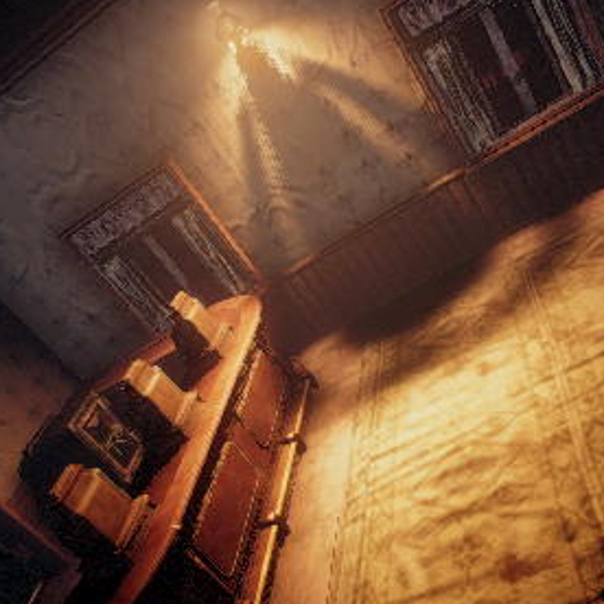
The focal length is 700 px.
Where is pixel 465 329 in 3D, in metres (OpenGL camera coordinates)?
(1.46, -0.26, -6.04)

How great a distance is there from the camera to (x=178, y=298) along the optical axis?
20.4 feet

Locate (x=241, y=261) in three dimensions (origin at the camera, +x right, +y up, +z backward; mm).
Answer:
(-590, 386, -7623)

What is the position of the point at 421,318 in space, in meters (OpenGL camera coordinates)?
(1.19, -0.19, -6.76)

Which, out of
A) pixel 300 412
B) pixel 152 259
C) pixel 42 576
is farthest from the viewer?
pixel 152 259

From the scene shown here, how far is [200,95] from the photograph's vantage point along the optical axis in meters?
7.00

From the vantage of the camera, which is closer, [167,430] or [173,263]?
[167,430]

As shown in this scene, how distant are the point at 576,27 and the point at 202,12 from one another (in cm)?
330

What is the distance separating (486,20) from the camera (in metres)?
6.33

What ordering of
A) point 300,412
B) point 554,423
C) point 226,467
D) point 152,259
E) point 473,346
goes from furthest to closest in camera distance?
point 152,259 → point 300,412 → point 473,346 → point 226,467 → point 554,423

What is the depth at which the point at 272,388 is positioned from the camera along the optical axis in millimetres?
6307

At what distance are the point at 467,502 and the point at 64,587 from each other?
4.47m

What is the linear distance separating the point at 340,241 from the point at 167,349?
7.03 ft

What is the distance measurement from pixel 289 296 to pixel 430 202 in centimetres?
184

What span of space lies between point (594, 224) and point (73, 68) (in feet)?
16.5

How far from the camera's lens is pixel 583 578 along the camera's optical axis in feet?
10.5

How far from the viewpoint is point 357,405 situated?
241 inches

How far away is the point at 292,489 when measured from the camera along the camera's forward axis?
565 cm

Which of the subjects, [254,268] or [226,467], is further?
[254,268]

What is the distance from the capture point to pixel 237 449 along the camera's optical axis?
5.35 meters

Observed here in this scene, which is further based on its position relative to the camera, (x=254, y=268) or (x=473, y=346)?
(x=254, y=268)

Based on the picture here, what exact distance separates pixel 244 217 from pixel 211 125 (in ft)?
3.10

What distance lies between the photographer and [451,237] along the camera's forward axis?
7.20 metres
